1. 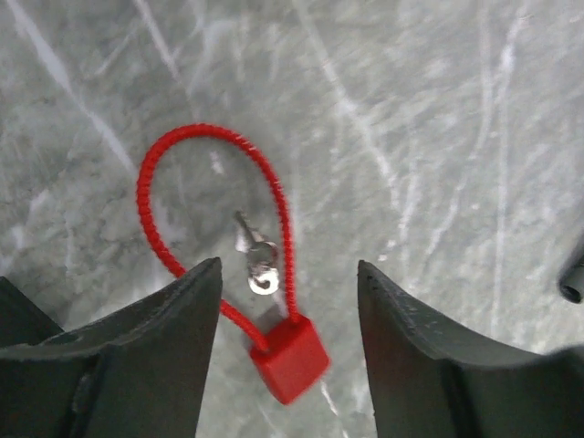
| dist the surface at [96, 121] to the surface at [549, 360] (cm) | 16.0 |
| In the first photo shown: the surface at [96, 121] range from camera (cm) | 15.2 |
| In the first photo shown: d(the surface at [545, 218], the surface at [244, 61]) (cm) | 29.7 |
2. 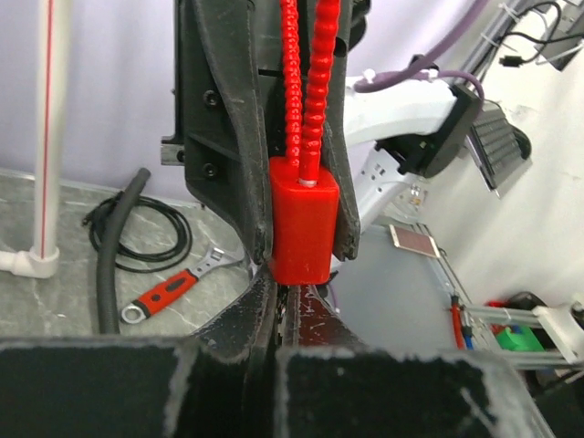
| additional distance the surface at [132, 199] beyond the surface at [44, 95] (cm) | 31.1 |
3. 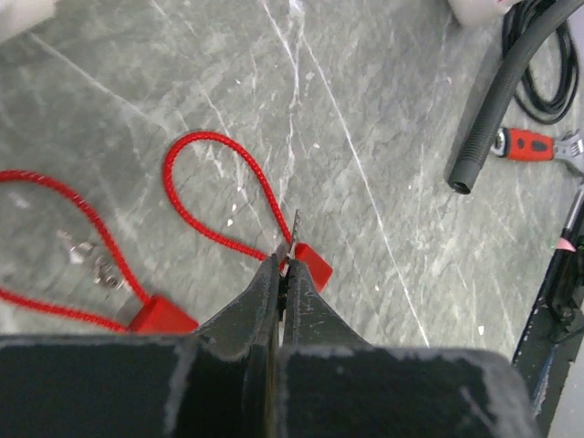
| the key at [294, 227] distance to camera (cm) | 28.0 |
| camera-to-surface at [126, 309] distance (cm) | 23.4 |
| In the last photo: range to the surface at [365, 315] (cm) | 32.9 |
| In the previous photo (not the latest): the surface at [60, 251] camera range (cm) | 54.4 |
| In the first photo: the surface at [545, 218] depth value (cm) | 33.4 |
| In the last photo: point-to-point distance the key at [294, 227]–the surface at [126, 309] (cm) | 11.9 |
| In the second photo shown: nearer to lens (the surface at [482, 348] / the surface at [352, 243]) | surface at [352, 243] |
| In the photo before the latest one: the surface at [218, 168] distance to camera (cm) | 16.7 |
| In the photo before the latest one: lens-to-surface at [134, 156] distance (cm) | 75.0 |
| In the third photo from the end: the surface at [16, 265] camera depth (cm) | 14.5 |
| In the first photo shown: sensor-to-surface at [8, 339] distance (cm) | 13.0 |
